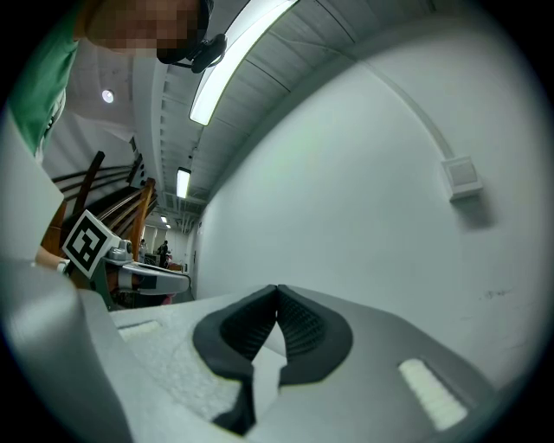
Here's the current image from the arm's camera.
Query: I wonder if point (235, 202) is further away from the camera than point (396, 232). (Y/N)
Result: Y
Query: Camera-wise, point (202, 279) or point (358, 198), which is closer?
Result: point (358, 198)
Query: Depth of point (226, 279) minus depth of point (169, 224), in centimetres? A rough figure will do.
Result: -406
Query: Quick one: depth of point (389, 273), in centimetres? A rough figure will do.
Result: 25
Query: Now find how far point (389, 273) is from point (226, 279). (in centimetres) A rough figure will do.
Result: 113
